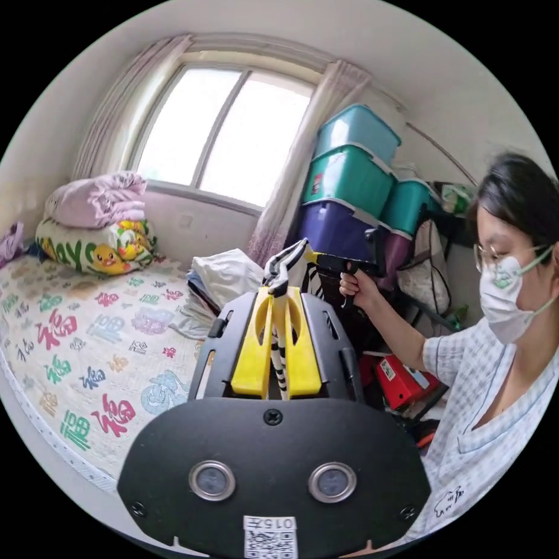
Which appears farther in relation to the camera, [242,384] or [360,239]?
[360,239]

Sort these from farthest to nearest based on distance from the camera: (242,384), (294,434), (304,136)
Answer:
1. (304,136)
2. (242,384)
3. (294,434)

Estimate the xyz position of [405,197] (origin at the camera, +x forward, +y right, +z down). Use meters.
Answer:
(0.767, 0.738, -0.486)

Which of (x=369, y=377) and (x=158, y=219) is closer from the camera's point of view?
(x=369, y=377)

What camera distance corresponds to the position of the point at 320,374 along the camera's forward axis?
0.07 m

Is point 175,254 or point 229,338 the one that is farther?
point 175,254

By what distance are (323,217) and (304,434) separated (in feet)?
2.77

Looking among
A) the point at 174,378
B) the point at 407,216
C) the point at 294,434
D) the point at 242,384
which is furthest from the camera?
the point at 407,216

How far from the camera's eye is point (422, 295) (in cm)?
70.1

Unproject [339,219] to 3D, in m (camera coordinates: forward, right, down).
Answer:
(0.750, 0.284, -0.287)

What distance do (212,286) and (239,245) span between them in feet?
2.39

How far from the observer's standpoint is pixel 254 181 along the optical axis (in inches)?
53.23

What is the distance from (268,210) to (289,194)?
0.18 m

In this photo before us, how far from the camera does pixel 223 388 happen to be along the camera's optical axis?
0.06 meters

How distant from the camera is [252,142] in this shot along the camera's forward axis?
4.000 feet

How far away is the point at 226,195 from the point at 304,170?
2.393 feet

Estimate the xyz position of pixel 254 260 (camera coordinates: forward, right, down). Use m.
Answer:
(1.187, -0.180, -0.137)

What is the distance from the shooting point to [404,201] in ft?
2.54

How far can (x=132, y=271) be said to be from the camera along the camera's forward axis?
0.90 m

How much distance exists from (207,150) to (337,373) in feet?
5.81

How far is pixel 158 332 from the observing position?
1.884ft

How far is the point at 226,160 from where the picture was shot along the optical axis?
1256 millimetres

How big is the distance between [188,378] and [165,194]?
1.35 m
